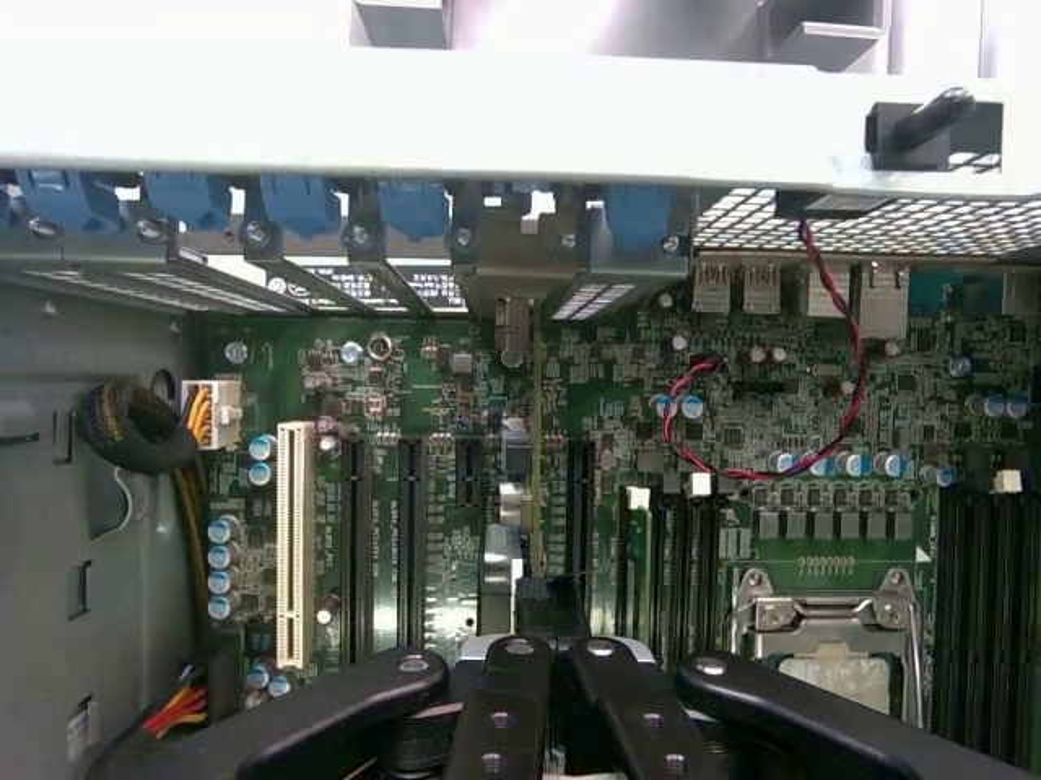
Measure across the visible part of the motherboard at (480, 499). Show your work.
Real size ≈ 27.4 cm
Opposite edges: (211, 491), (941, 515)
Size in the image = √((941 - 211)² + (515 - 491)²) = 730 px
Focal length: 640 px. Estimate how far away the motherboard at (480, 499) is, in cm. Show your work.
Depth = focal length × real size / size in the image = 640 × 27.4 / 730 = 24.0 cm
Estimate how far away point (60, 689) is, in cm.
16.7
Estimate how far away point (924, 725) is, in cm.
24.4
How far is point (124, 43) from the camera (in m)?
0.081
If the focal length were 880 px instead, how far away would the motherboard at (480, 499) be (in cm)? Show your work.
Depth = focal length × real size / size in the image = 880 × 27.4 / 730 = 33.0 cm
